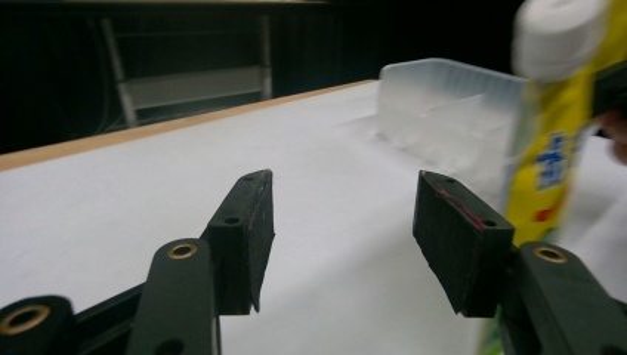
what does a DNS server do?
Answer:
It translates domain names into IP addresses.
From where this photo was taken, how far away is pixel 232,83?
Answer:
182.1 cm
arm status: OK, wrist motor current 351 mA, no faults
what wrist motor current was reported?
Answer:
351 mA
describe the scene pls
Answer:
Two dark gripper fingers are open over a white tabletop with a wood-colored edge. A blurry yellow item with a cap is close by on the right, and a translucent plastic container sits further back. The background is mostly dark.
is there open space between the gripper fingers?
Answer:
Yes, the fingers are apart with nothing held between them.
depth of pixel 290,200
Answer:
32.3 cm
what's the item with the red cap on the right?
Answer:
Its cap is white, not red.
